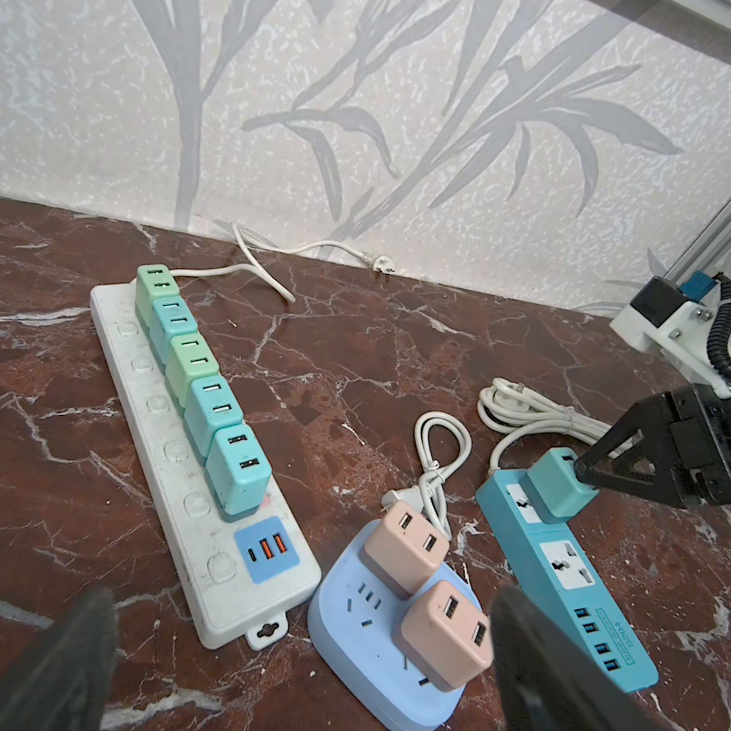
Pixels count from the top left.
The teal power strip at [581, 606] — how far ahead of the fingertips along the approach axis? Tell me briefly.
Approx. 15.8 centimetres.
side-to-side offset of the teal power strip at [581, 606] from fingertips
Tell me briefly.
20.7 centimetres right, more or less.
